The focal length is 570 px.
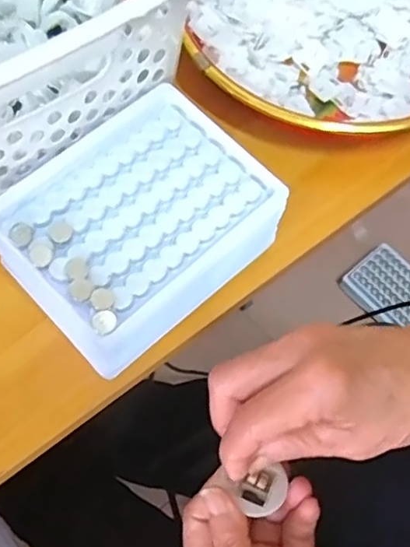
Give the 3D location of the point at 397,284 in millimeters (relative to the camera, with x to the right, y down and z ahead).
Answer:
(289, 18, 889)

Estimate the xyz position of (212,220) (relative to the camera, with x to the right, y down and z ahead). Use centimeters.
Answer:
(0.4, -2.7, 30.7)

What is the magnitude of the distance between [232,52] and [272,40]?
1.24 inches

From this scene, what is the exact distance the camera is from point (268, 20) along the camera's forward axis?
403 millimetres

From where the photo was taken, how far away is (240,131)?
38.9 cm

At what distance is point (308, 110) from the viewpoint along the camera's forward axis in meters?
0.39

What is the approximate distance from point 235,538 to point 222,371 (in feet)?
0.26

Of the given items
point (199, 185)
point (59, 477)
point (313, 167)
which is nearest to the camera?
point (199, 185)

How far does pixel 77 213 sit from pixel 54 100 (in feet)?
0.18

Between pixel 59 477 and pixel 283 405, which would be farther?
pixel 59 477

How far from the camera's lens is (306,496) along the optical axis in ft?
0.91

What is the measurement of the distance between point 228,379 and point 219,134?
0.459ft

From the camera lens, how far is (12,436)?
28.9 cm

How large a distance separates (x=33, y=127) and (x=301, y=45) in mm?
204

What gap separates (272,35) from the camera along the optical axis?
40.3 centimetres

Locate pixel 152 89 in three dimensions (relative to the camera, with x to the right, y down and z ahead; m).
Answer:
(-0.031, -0.105, 0.338)

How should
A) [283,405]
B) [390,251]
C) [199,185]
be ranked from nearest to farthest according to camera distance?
[283,405] < [199,185] < [390,251]

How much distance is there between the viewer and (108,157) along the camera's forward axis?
0.31 metres

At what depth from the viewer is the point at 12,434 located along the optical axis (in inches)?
11.37

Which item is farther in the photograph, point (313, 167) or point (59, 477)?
point (59, 477)

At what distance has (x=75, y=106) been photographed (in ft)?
0.99
